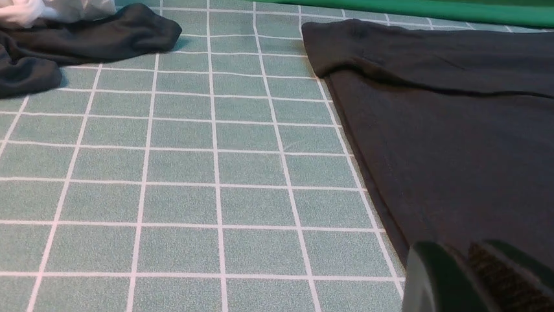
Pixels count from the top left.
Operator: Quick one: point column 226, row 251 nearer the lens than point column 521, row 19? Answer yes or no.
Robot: Yes.
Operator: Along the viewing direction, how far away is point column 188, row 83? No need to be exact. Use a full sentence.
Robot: In camera coordinates, point column 188, row 83 has a depth of 49 cm.
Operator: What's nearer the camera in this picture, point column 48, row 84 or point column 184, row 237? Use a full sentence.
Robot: Measured from the camera, the closer of point column 48, row 84 and point column 184, row 237 is point column 184, row 237.
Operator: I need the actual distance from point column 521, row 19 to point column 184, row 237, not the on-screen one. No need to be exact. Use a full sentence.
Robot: The distance of point column 521, row 19 from point column 184, row 237 is about 52 cm.
